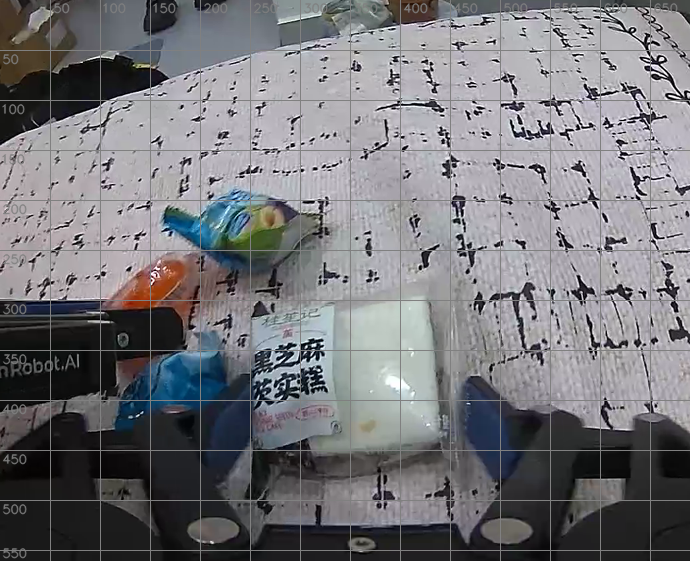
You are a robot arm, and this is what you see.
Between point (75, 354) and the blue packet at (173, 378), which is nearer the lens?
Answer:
Point (75, 354) is the nearer one.
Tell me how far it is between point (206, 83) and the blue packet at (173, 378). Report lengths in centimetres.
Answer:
The distance is about 22.7cm.
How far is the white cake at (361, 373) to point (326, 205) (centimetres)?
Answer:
About 9.3cm apart.
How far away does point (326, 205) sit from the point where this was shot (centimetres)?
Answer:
It's 21.5cm away.
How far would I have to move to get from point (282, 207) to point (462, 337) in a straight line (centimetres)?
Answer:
Straight line: 8.3cm.
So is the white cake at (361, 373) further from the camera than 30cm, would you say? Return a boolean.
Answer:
False
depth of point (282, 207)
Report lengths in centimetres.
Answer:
The depth is 18.9cm.
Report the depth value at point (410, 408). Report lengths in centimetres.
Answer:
I'd say 14.2cm.
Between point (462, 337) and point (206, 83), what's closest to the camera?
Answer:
Point (462, 337) is closer.
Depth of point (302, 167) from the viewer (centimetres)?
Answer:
23.4cm or so.
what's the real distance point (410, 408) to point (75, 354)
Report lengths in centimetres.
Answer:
That's roughly 9.3cm.
